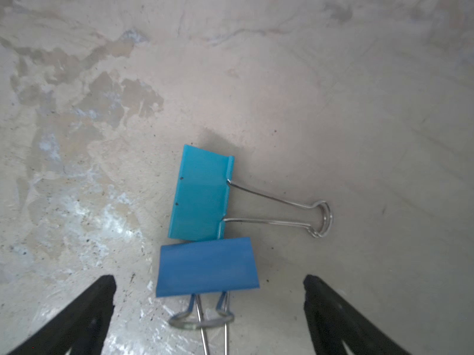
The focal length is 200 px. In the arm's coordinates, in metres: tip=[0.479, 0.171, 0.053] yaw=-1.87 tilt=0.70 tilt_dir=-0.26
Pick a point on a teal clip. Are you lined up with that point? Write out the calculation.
Teal clip: at (198, 194)
Where the gripper would land if it went straight down: (210, 286)
Error right in the picture ~ -0.008 m
Error up in the picture ~ 0.045 m
Picture right, in the arm's axes = (cos(yaw), sin(yaw)) = (cos(-1.87), sin(-1.87)) = (-0.295, -0.956)
Picture up, in the arm's axes = (-sin(yaw), cos(yaw)) = (0.956, -0.295)
Move = error right * picture right + error up * picture up = -0.008 * (-0.295, -0.956) + 0.045 * (0.956, -0.295) = (0.045, -0.006) m
New position = tip + move = (0.479, 0.171) + (0.045, -0.006) = (0.524, 0.165) m
Length of the move = sqrt(0.045**2 + (-0.006)**2) = 0.045 m
Lined up (within 0.02 m)? 0.045 >= 0.02, so no
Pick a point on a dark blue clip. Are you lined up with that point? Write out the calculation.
Dark blue clip: at (206, 266)
Where the gripper would land if it went straight down: (210, 286)
Error right in the picture ~ -0.002 m
Error up in the picture ~ 0.008 m
Picture right, in the arm's axes = (cos(yaw), sin(yaw)) = (cos(-1.87), sin(-1.87)) = (-0.295, -0.956)
Picture up, in the arm's axes = (-sin(yaw), cos(yaw)) = (0.956, -0.295)
Move = error right * picture right + error up * picture up = -0.002 * (-0.295, -0.956) + 0.008 * (0.956, -0.295) = (0.008, 0.000) m
New position = tip + move = (0.479, 0.171) + (0.008, 0.000) = (0.487, 0.171) m
Length of the move = sqrt(0.008**2 + 0.000**2) = 0.008 m
Lined up (within 0.02 m)? 0.008 < 0.02, so yes
